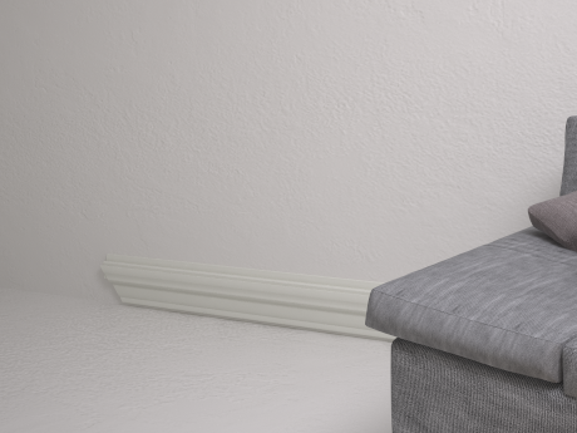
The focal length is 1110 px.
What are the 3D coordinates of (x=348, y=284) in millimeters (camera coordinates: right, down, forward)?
(197, 222, 3664)

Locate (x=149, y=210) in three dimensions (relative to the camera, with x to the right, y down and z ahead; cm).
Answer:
(-50, -3, 418)

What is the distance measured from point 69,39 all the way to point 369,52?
1366mm

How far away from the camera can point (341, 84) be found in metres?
3.56

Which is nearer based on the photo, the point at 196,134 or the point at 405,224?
the point at 405,224

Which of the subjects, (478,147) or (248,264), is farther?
(248,264)

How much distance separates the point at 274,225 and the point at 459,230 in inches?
28.7

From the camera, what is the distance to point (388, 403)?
3.03m

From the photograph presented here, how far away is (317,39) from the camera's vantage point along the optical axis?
359cm

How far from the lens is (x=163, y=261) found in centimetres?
418

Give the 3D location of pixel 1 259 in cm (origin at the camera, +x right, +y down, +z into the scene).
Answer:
(-117, 17, 476)

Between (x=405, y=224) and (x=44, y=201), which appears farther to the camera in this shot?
(x=44, y=201)

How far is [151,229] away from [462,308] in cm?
225

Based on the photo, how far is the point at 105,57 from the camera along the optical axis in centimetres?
419

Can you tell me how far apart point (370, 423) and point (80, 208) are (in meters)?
1.91

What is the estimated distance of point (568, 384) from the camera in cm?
195

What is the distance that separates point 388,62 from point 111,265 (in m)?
1.47

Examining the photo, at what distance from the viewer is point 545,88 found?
3.12 metres

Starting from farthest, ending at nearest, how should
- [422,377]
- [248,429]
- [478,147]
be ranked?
[478,147] > [248,429] > [422,377]

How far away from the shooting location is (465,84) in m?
3.28

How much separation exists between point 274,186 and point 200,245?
42 centimetres

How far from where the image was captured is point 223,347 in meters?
3.69

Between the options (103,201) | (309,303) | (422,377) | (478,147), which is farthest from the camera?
(103,201)
